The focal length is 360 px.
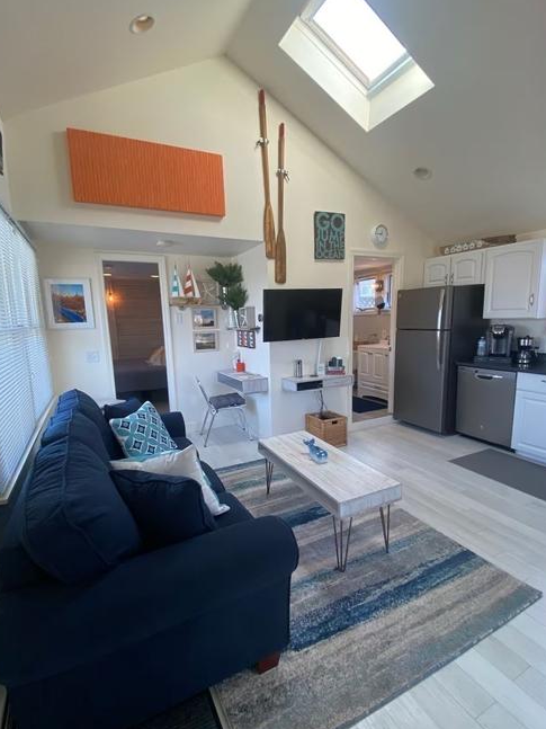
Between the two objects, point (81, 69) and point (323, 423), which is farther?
point (323, 423)

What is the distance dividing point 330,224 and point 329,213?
12 cm

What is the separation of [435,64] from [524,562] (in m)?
3.44

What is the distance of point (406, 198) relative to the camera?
4.13m

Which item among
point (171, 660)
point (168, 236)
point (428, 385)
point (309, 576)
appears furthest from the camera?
point (428, 385)

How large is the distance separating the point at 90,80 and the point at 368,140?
2.44 m

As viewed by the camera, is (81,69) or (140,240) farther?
(140,240)

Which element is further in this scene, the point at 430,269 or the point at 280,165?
the point at 430,269

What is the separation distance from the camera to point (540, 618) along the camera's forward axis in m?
1.72

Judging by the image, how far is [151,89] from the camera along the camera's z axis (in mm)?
3050

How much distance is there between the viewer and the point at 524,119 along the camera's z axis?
275 cm

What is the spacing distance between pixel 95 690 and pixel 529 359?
4263 mm

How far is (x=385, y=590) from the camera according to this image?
6.25 ft

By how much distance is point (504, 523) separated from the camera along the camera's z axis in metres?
2.48

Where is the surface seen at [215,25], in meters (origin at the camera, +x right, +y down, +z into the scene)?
(-0.44, -2.59, 2.79)

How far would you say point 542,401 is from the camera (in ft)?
11.0

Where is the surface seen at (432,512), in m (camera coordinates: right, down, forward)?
(1.21, 1.11, 2.65)

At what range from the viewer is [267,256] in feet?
12.1

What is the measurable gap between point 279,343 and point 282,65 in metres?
2.49

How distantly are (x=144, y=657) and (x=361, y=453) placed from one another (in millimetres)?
2953

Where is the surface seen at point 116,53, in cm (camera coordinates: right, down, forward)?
(-108, -213, 250)

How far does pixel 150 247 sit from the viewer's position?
3.84 m

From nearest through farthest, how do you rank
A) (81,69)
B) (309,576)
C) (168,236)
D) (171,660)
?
(171,660)
(309,576)
(81,69)
(168,236)
